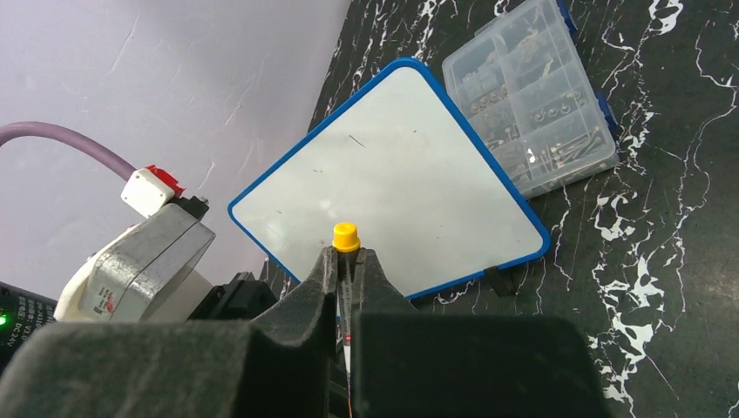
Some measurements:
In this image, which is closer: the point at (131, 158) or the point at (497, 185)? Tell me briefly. The point at (497, 185), by the look of it.
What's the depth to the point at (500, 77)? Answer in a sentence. That's 39.6 centimetres.
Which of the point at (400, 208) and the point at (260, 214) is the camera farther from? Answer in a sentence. I'd go with the point at (260, 214).
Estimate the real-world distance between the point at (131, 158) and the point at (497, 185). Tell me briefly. approx 58.9 centimetres
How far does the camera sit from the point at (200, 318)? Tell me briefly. 18.9 centimetres from the camera.
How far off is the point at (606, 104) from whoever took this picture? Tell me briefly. Depth: 31.9 centimetres.
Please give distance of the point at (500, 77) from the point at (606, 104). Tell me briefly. 11.2 centimetres or so.
